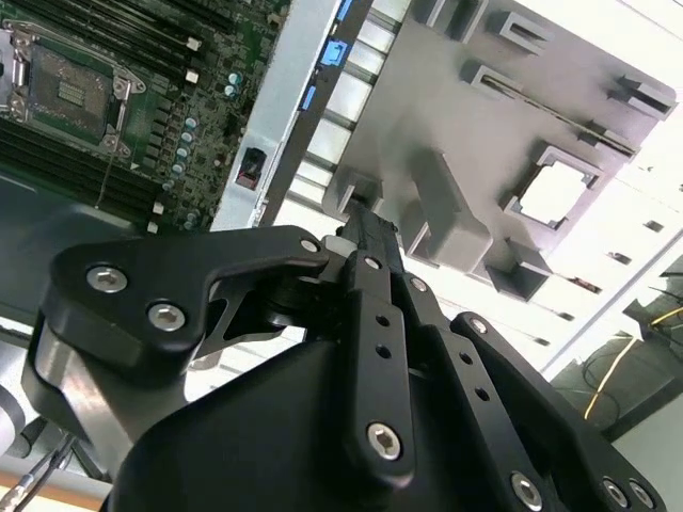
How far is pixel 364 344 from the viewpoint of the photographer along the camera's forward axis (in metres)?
0.08

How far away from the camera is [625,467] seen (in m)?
0.09

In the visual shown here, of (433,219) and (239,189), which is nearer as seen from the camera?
(239,189)

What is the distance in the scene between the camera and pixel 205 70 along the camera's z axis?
1.013 ft

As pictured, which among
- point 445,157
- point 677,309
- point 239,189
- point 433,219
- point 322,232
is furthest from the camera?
point 677,309

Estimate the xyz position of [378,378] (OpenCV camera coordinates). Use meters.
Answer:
(0.007, 0.022, 0.075)

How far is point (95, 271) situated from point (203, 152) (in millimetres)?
292

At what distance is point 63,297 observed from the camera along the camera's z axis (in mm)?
65

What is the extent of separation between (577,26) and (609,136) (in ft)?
0.27

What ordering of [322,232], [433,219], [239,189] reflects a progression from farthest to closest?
[322,232] → [433,219] → [239,189]

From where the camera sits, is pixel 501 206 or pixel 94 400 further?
pixel 501 206

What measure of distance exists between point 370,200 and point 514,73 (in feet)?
0.48

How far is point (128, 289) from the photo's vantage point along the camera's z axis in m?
0.07

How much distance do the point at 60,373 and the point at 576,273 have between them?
444mm

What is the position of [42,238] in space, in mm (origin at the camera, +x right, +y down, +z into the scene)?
(-227, -12, 319)

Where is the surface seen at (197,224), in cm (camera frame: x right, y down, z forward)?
(-12.7, -2.6, 37.7)

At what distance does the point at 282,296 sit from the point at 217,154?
10.43 inches

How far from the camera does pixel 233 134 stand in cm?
33.4

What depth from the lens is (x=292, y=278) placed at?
0.356ft

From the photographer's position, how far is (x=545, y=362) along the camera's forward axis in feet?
1.56

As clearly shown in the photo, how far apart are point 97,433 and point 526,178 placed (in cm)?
36.5

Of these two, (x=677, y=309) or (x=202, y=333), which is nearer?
(x=202, y=333)

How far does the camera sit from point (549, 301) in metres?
0.43
